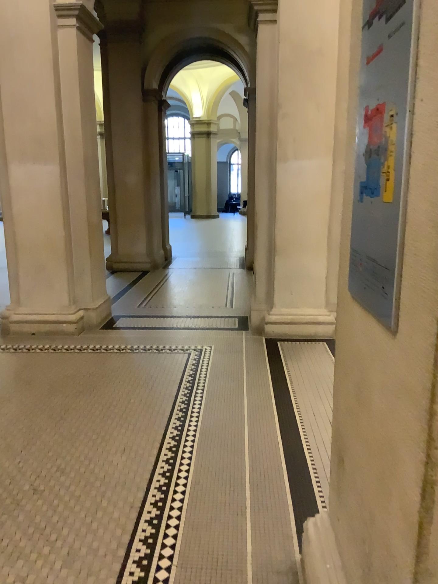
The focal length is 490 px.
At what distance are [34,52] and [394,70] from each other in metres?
4.50

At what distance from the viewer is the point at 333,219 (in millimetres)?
4910

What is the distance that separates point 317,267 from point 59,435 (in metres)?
3.02

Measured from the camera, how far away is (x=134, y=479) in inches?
98.7

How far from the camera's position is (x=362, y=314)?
52.6 inches

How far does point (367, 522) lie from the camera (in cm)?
125

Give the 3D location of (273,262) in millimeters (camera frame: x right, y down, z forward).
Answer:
(553, -231, 4824)

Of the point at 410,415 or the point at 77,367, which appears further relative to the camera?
the point at 77,367

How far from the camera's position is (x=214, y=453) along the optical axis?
2.76 m

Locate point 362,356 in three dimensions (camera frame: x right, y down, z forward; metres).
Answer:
(0.40, 0.19, 1.35)

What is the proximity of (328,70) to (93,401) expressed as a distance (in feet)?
11.8

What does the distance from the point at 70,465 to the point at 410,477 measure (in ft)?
6.98

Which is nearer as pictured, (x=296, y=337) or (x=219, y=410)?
(x=219, y=410)

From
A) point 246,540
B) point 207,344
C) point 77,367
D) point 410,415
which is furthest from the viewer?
point 207,344

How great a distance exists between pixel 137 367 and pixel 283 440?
1.60m

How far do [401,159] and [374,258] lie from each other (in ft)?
0.93

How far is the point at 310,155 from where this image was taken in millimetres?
4676

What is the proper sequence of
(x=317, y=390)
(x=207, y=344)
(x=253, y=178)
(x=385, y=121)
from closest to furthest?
(x=385, y=121), (x=317, y=390), (x=207, y=344), (x=253, y=178)

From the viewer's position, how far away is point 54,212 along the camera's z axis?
192 inches

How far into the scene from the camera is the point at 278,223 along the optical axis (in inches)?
188

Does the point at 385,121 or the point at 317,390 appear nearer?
the point at 385,121

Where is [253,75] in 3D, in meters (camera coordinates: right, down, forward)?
(0.34, -2.03, 4.69)

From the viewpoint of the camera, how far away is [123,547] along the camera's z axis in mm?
2037
